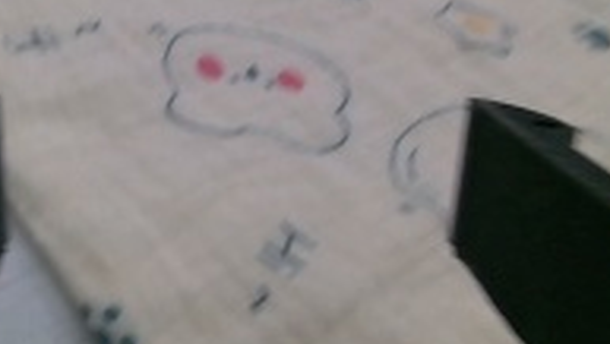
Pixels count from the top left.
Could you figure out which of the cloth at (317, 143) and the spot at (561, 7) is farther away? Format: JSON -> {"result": "spot at (561, 7)"}
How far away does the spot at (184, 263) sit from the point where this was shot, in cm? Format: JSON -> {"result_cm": 15.5}
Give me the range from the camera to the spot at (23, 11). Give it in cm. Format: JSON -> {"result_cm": 18.8}
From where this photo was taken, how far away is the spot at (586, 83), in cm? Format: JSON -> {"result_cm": 26.2}
